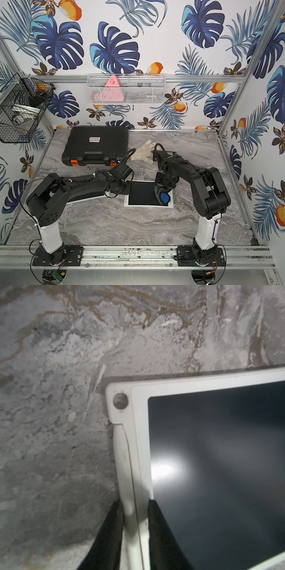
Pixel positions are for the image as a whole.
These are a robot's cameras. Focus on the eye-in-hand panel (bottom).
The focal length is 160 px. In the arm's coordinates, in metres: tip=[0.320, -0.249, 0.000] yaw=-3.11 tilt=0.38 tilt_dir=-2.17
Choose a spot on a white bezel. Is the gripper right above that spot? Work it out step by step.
White bezel: pixel (139, 437)
Where the gripper would land: (135, 512)
Offset right in the picture ≈ 0.000 m
Offset up in the picture ≈ 0.044 m
Picture right, in the arm's axes = (cos(yaw), sin(yaw)) = (cos(-3.11), sin(-3.11)) = (-1.000, -0.032)
Picture up, in the arm's axes = (-sin(yaw), cos(yaw)) = (0.032, -1.000)
Move = offset right * picture right + offset up * picture up = 0.000 * (-1.000, -0.032) + 0.044 * (0.032, -1.000) = (0.001, -0.044) m
Target = tip + move = (0.320, -0.249) + (0.001, -0.044) = (0.321, -0.293) m
Distance to move = sqrt(0.001^2 + (-0.044)^2) = 0.044 m
Lined up (within 0.02 m)? 0.044 >= 0.02, so no
